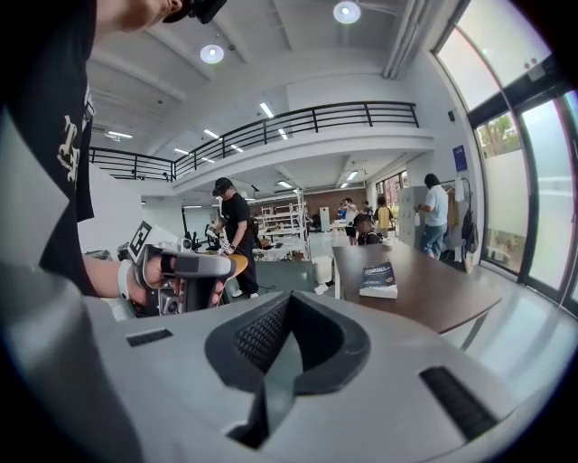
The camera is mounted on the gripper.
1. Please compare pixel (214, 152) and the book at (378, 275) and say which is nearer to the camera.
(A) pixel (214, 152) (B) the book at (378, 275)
B
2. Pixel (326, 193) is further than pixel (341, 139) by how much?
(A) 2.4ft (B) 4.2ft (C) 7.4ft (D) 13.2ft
D
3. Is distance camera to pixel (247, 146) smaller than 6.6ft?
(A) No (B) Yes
A
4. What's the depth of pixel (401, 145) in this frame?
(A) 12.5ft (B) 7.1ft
B
